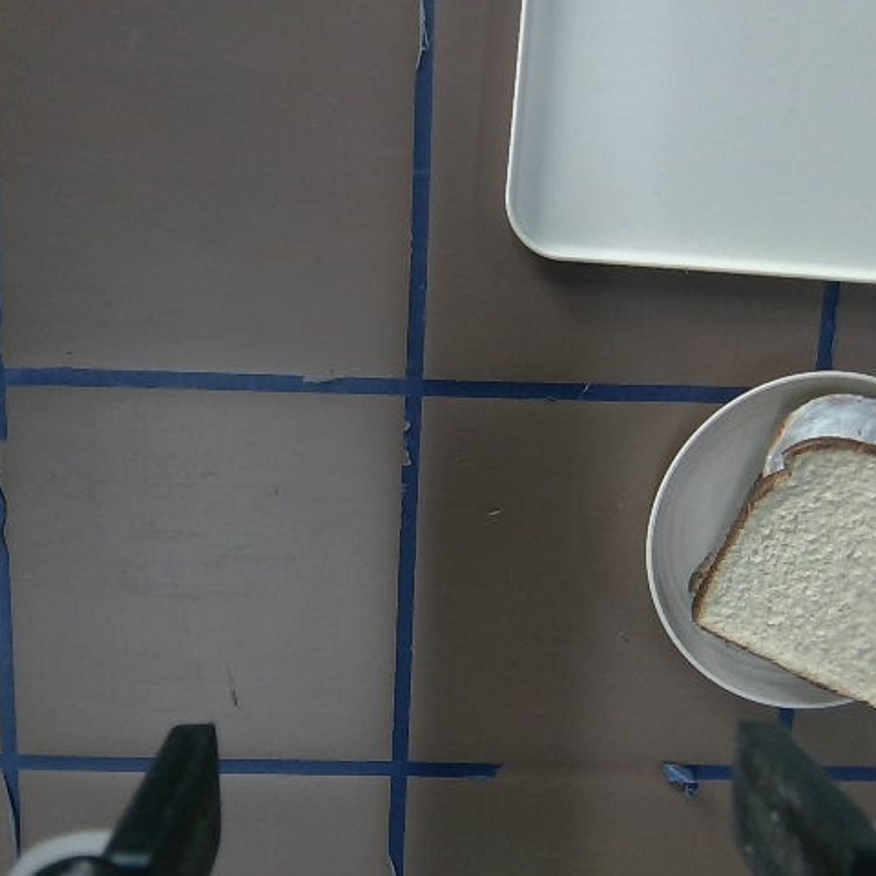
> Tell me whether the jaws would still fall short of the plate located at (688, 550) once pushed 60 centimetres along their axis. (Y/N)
N
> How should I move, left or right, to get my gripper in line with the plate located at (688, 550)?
right
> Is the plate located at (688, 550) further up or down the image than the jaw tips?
up
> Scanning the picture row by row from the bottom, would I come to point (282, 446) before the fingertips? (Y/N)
N
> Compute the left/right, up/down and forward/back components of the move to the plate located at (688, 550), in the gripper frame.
right: 15.6 centimetres, down: 4.6 centimetres and forward: 34.3 centimetres
